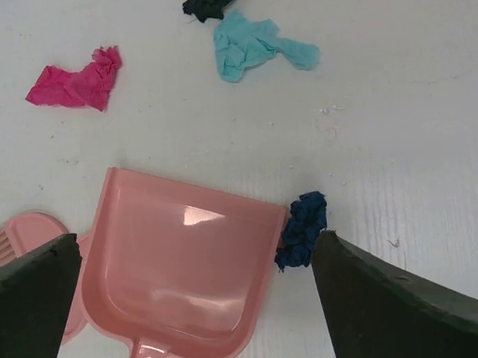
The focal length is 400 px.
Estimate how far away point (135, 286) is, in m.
0.329
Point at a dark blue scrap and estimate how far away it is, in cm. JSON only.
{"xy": [306, 223], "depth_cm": 28.3}
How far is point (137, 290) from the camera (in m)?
0.328
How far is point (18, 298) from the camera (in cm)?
9.7
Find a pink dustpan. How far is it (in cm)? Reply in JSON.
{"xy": [177, 268], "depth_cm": 32.0}
